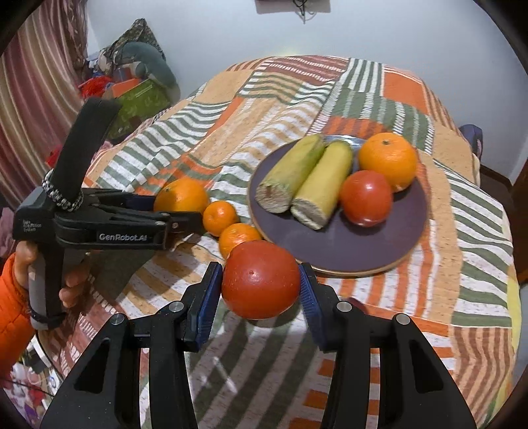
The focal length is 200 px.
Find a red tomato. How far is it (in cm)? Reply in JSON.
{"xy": [261, 279], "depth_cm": 9.9}
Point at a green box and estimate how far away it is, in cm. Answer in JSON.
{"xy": [139, 99], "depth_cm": 106.3}
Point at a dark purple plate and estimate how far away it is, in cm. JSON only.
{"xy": [343, 244], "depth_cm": 16.5}
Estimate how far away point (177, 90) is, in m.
1.279
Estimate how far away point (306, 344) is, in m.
0.119
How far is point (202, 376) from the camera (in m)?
0.111
